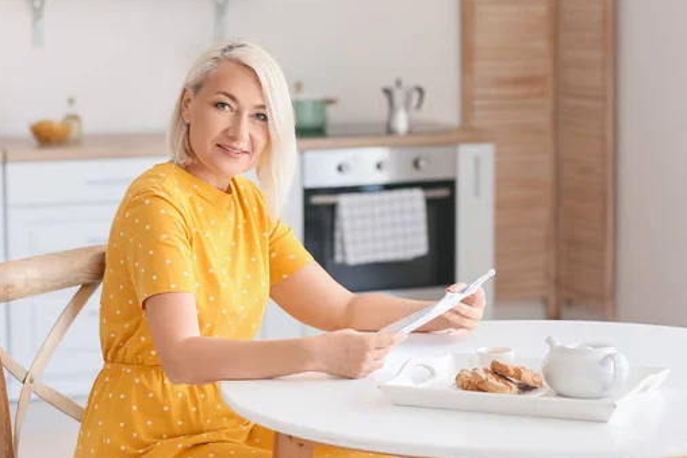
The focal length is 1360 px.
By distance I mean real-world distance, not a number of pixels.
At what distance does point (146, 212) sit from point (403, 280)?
111 inches

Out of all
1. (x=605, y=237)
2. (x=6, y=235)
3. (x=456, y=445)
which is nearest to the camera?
(x=456, y=445)

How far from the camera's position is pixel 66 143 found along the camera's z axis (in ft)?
15.1

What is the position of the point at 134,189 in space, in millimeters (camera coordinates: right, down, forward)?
(-340, -64, 2209)

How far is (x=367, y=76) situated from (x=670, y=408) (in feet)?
11.9

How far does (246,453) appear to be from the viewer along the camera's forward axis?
2073mm

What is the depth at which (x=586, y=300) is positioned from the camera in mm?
5496

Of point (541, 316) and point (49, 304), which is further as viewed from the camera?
point (541, 316)

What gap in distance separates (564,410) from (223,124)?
2.62ft

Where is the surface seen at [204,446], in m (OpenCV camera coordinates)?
(-0.22, 0.34, 2.12)

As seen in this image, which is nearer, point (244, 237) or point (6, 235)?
point (244, 237)

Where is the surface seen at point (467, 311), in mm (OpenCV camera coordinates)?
(213, 142, 2343)

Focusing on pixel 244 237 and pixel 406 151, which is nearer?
pixel 244 237

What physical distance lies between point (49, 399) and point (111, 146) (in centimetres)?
228

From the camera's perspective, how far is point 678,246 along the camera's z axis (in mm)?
4944

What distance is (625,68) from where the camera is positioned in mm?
5197

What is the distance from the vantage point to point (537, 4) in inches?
215

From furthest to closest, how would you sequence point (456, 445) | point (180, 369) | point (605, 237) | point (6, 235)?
point (605, 237)
point (6, 235)
point (180, 369)
point (456, 445)

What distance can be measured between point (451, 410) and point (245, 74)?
0.72m

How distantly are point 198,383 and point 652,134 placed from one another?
11.0ft

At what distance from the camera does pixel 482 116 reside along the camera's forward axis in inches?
215

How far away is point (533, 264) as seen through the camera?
5.63m

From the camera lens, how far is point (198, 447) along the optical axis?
83.5 inches
